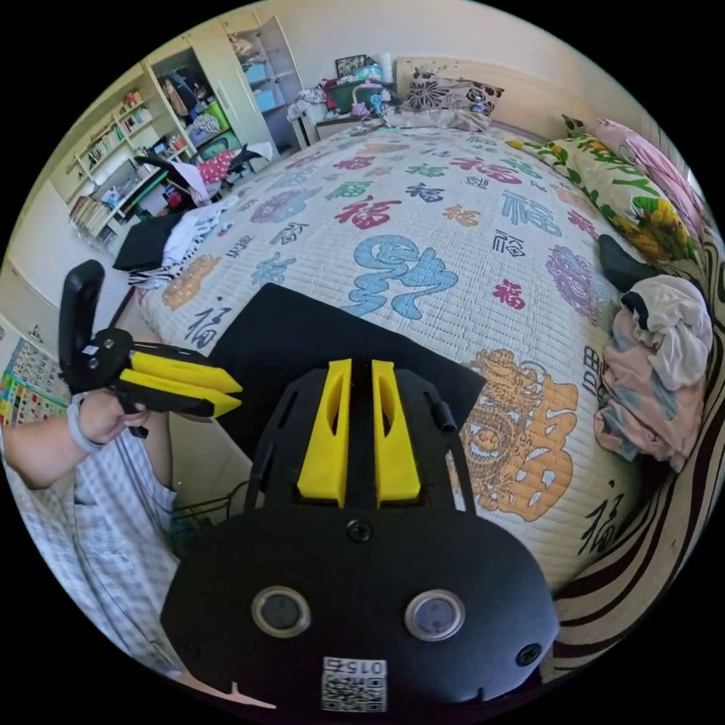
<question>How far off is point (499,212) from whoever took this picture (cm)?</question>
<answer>28.6</answer>
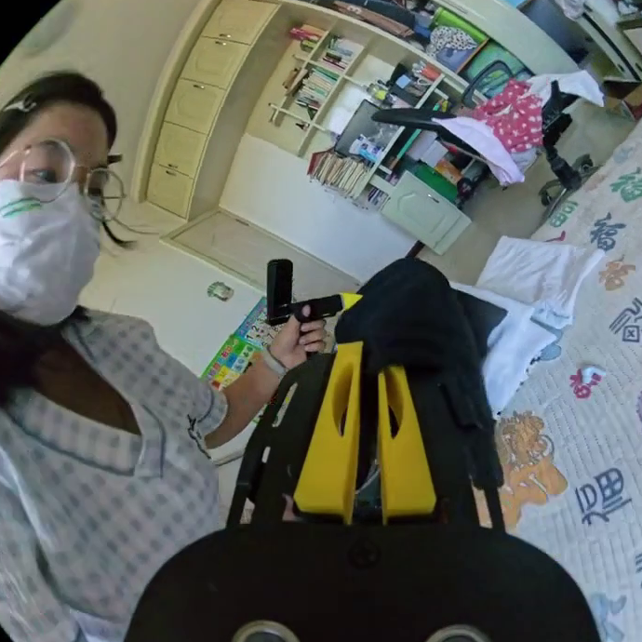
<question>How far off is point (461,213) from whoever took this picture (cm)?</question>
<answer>162.1</answer>
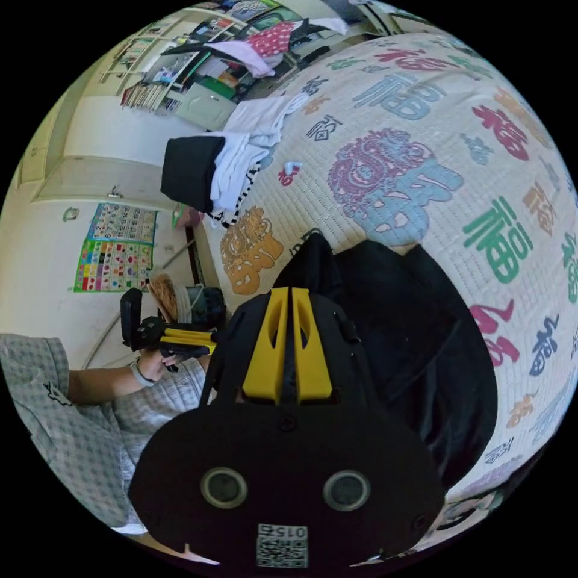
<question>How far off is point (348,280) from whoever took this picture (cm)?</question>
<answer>19.0</answer>
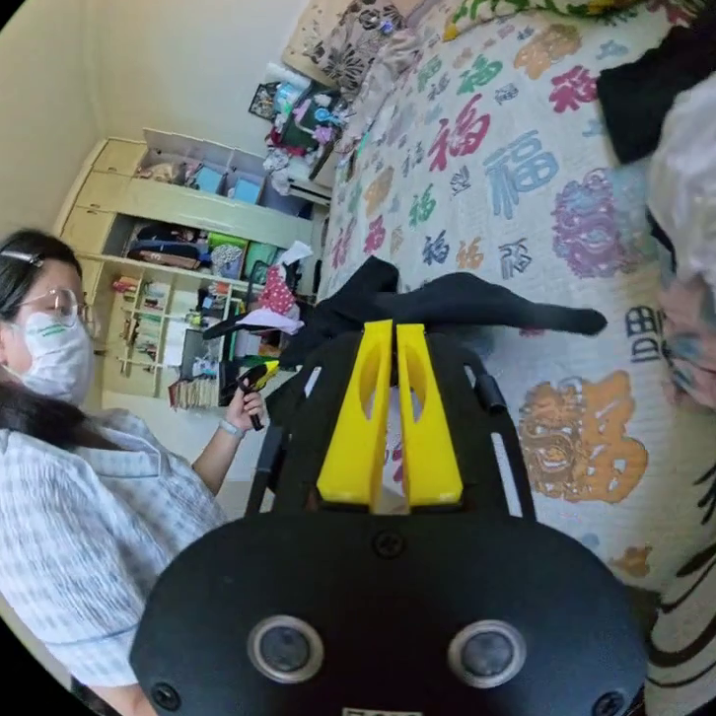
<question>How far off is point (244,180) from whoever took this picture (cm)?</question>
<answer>235.4</answer>
